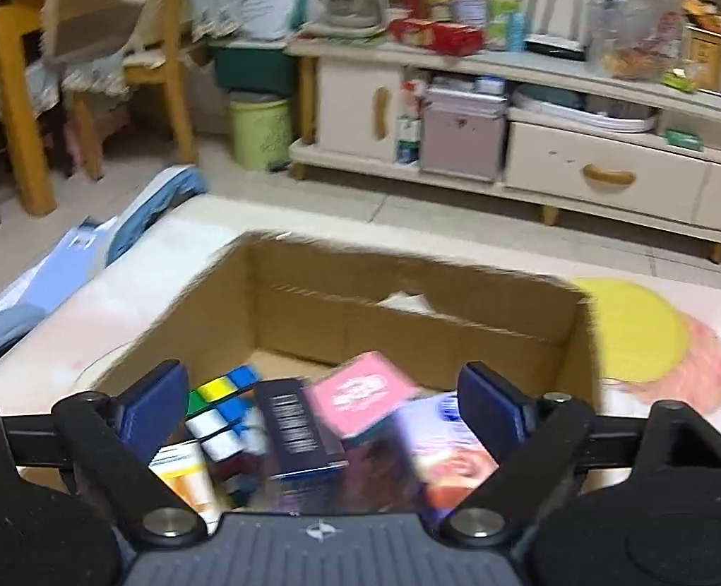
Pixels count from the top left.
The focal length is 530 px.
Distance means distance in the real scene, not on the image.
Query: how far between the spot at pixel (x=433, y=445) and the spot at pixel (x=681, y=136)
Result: 123.9 centimetres.
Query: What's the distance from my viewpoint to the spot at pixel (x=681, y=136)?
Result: 108.7 centimetres.
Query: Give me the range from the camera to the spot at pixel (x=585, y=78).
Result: 110.6 centimetres.
